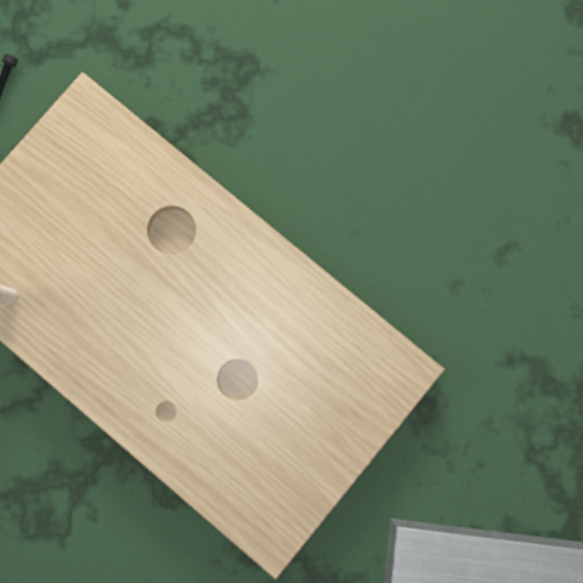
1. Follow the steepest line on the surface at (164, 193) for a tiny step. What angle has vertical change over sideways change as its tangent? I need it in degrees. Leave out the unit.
0
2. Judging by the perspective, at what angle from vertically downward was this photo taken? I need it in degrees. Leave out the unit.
6
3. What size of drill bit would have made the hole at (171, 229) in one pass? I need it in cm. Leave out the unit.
2.1
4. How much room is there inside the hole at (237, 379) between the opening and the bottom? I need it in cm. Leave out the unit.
0.7
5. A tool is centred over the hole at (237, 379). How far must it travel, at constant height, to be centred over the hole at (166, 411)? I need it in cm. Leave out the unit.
3.2
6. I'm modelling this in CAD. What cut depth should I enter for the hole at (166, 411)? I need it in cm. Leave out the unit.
0.3
